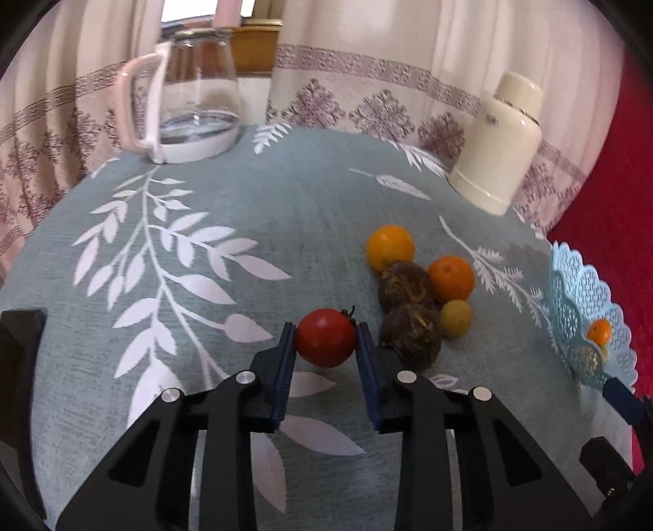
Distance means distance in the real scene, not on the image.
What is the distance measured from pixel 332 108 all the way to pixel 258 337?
494 millimetres

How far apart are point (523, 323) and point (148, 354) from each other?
30.1 cm

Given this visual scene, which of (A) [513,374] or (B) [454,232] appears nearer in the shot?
(A) [513,374]

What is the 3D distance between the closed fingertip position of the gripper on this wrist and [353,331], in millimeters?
22

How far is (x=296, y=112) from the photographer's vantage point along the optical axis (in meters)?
0.42

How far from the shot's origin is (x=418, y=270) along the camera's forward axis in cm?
16.3

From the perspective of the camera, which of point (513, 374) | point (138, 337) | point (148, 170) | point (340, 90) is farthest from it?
point (340, 90)

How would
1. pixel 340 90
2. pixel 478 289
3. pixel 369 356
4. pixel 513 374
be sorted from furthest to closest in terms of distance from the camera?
pixel 340 90 > pixel 478 289 > pixel 513 374 > pixel 369 356

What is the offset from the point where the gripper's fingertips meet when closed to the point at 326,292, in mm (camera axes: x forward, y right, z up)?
(40, 2, 18)

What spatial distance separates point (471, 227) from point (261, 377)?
300mm

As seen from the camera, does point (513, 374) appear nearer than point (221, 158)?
Yes

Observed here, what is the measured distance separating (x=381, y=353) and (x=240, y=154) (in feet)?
1.04

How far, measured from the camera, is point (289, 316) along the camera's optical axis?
0.503 feet

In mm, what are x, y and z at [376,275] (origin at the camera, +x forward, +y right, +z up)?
(191, 40, -6)

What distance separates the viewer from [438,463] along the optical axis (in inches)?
1.67

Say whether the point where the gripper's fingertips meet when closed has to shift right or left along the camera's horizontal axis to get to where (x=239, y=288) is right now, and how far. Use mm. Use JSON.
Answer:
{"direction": "left", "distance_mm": 56}

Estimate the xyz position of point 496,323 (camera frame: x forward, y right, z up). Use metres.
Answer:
(0.176, 0.149, -0.048)

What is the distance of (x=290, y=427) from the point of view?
0.11 metres

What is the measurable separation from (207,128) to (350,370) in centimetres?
33.5

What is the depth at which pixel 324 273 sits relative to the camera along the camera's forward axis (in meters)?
0.18

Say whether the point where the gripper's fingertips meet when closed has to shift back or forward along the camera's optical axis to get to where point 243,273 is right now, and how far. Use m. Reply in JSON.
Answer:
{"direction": "forward", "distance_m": 0.038}

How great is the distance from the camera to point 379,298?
16.4 centimetres

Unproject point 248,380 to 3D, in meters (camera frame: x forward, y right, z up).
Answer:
(0.076, -0.026, -0.038)

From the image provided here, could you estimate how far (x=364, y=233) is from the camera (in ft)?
0.73

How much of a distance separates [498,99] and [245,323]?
1.479ft

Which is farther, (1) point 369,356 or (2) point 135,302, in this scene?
(2) point 135,302

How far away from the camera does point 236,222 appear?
203 millimetres
